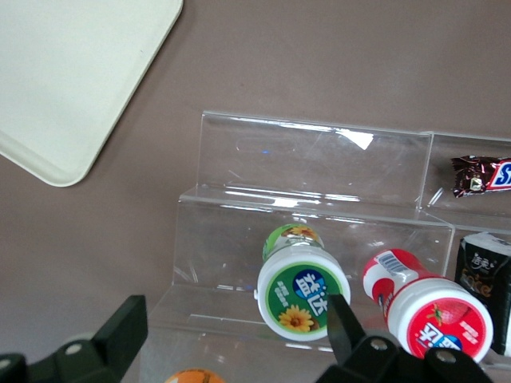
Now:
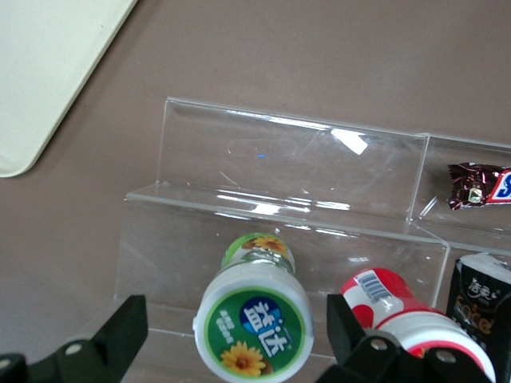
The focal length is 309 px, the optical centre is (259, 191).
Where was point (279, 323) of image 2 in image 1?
[323, 289]
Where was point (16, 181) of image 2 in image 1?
[72, 190]
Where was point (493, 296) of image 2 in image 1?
[492, 266]
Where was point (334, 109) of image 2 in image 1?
[348, 114]
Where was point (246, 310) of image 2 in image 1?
[297, 280]
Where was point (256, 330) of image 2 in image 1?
[306, 295]
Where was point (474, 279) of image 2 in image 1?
[476, 254]
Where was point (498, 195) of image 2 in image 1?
[496, 182]
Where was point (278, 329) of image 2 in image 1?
[322, 294]
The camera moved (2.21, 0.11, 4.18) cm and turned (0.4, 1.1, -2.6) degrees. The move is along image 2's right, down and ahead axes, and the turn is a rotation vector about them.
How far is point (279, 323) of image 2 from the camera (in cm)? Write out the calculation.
Match in image 1: (323, 289)
Lens distortion: small
Corrected for the turn = (323, 289) rotated by (-0.4, -1.1, 2.6) degrees = (312, 294)
Shift in x = 312 - 279 = 33 px
Pixels from centre = 312 - 259 = 53 px
Depth = (focal length * move right - pixels from centre * move ahead) / shift = (309 * 2.21 - 53 * 4.18) / 33 = (682.89 - 221.54) / 33 = 461.35 / 33 = 14.0 cm
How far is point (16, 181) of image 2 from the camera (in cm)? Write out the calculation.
Match in image 1: (72, 190)
Lens distortion: small
Corrected for the turn = (72, 190) rotated by (-0.4, -1.1, 2.6) degrees = (64, 183)
Shift in x = 64 - 16 = 48 px
Pixels from centre = 64 - 259 = -195 px
Depth = (focal length * move right - pixels from centre * move ahead) / shift = (309 * 2.21 - (-195) * 4.18) / 48 = (682.89 - (-815.1)) / 48 = 1497.99 / 48 = 31.2 cm
